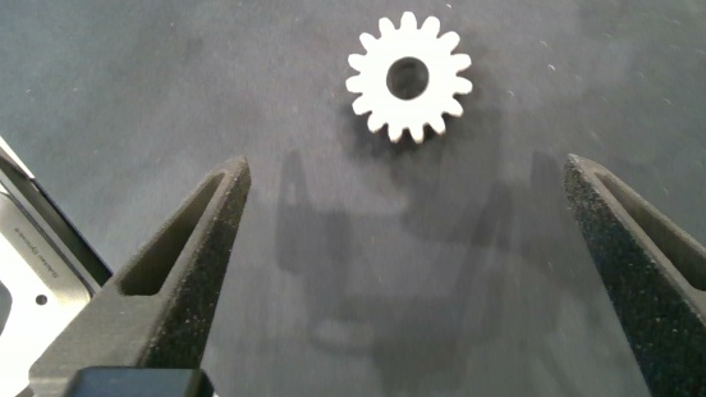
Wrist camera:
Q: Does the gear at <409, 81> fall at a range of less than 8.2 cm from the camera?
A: no
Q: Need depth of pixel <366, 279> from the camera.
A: 18.1 cm
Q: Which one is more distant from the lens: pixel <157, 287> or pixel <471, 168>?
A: pixel <471, 168>
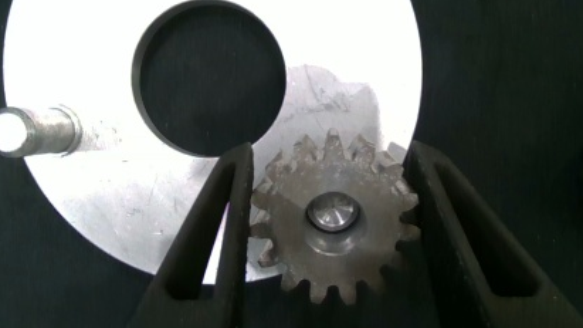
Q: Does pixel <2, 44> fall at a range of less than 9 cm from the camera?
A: no
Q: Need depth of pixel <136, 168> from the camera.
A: 15.4 cm
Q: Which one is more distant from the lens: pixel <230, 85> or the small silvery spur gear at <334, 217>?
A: pixel <230, 85>
